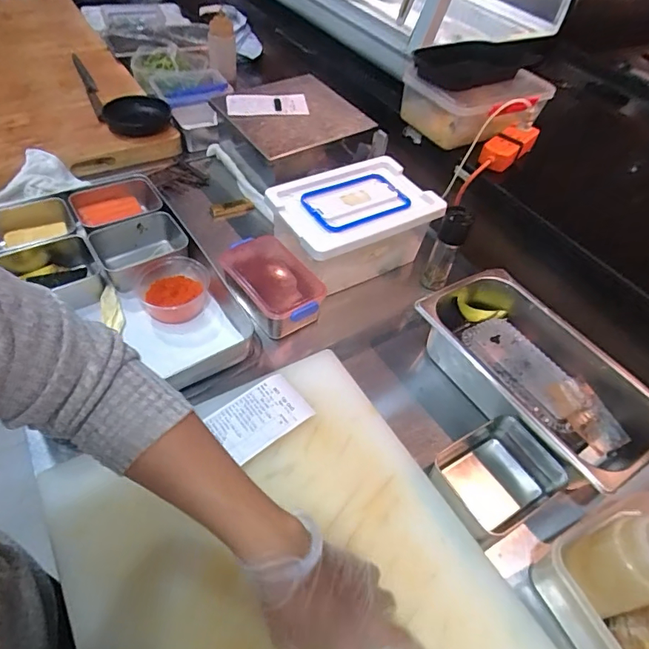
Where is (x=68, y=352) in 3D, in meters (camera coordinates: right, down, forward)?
(-0.184, 0.020, 0.324)

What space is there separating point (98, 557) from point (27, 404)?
9.91 inches

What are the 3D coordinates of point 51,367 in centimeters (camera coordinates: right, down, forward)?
(-19.0, 3.0, 31.3)

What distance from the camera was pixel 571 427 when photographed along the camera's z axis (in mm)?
591

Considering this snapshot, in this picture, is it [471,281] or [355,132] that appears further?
[355,132]

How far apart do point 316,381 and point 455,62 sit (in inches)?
27.42

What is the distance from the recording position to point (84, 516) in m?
0.50

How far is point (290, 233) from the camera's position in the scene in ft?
2.36

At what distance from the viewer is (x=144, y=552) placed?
0.48 meters

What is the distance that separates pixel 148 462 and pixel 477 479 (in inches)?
16.40

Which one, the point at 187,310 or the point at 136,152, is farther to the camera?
the point at 136,152

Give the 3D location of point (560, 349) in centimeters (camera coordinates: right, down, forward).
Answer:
(34.2, 3.6, 69.0)

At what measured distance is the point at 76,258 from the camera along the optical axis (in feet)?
2.43

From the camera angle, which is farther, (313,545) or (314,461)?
(314,461)

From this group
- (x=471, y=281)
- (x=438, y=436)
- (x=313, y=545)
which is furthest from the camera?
(x=471, y=281)

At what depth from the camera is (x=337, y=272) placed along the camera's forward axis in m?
0.74

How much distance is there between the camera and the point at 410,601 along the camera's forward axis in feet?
1.57

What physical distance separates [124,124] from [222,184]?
9.31 inches

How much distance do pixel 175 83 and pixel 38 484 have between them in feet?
3.10

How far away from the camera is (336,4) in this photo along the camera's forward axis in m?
1.01

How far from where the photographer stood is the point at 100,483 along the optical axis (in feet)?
1.68

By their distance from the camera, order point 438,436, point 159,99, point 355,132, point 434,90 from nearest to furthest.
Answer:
point 438,436
point 434,90
point 355,132
point 159,99

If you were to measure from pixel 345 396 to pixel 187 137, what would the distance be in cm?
71.6
